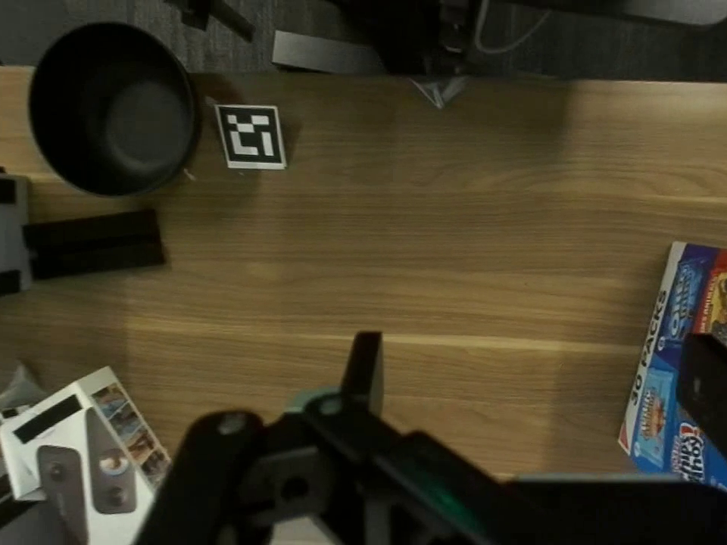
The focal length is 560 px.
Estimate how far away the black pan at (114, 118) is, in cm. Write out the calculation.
Actual size: about 16.7 cm
Edge pixels: (38, 147), (187, 73)
Apparent size = sqrt((187 - 38)^2 + (147 - 73)^2) = 166 px
Depth = focal length * actual size / apparent size = 560 * 16.7 / 166 = 56.3 cm
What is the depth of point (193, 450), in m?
0.100
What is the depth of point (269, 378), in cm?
65.9
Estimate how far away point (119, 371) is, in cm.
67.4
